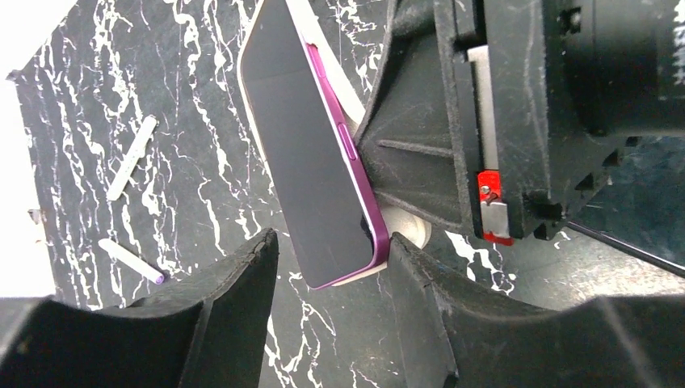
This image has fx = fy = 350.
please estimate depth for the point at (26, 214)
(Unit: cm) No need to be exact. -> 56 centimeters
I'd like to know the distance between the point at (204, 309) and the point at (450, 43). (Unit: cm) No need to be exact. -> 8 centimeters
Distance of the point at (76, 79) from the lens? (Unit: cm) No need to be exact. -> 51 centimeters
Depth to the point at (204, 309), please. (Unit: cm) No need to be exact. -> 7 centimeters
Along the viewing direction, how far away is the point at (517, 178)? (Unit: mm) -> 74 millimeters
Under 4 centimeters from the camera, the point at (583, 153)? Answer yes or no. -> no
